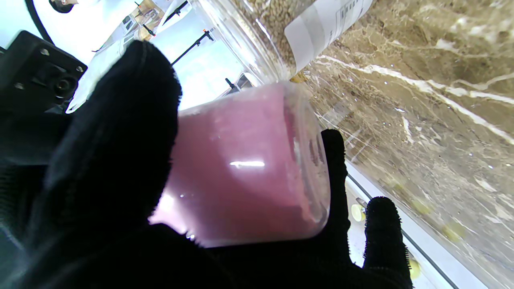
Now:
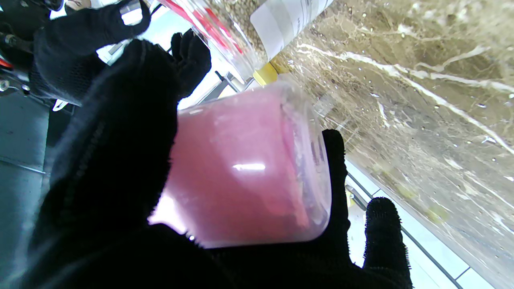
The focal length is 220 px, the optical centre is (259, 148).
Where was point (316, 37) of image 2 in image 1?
[338, 49]
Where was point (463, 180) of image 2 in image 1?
[495, 203]
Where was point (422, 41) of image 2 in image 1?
[464, 58]
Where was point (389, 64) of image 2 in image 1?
[421, 79]
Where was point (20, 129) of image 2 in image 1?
hidden
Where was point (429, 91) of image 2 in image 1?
[466, 110]
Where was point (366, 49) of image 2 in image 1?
[395, 63]
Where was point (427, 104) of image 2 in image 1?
[461, 123]
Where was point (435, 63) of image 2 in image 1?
[478, 81]
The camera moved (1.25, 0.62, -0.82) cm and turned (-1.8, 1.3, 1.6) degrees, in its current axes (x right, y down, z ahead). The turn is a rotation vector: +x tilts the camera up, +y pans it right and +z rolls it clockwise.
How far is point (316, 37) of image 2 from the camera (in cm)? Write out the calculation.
Match in image 1: (338, 49)
Lens distortion: small
With the camera's turn undone = (338, 49) rotated by (1.8, -1.3, -1.6) degrees = (331, 39)
Shift in x = 331 - 316 = 15 px
Pixels from centre = 331 - 259 = 72 px
Depth = (focal length * move right - pixels from centre * move ahead) / shift = (220 * 1.25 - 72 * (-0.82)) / 15 = (275 - (-59.04)) / 15 = 334.04 / 15 = 22.3 cm
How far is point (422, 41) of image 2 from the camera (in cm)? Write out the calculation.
Match in image 1: (464, 58)
Lens distortion: small
With the camera's turn undone = (464, 58) rotated by (1.8, -1.3, -1.6) degrees = (455, 46)
Shift in x = 455 - 422 = 33 px
Pixels from centre = 455 - 259 = 196 px
Depth = (focal length * move right - pixels from centre * move ahead) / shift = (220 * 1.25 - 196 * (-0.82)) / 33 = (275 - (-160.72)) / 33 = 435.72 / 33 = 13.2 cm
